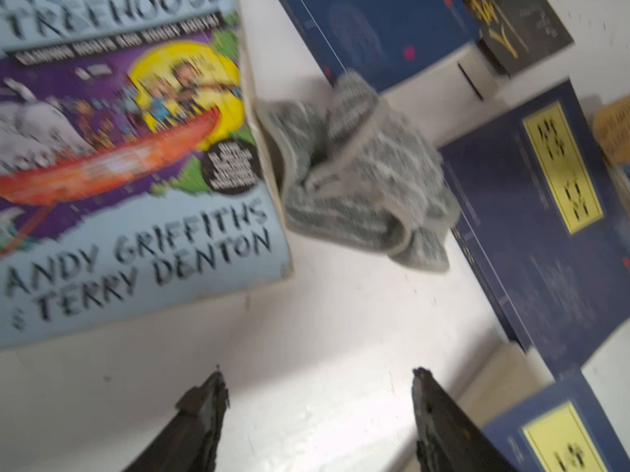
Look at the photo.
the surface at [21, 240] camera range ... 11.7 centimeters.
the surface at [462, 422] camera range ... 7.0 centimeters.
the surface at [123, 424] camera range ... 13.3 centimeters.
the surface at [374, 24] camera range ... 20.6 centimeters.
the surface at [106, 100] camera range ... 13.4 centimeters.
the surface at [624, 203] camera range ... 22.1 centimeters.
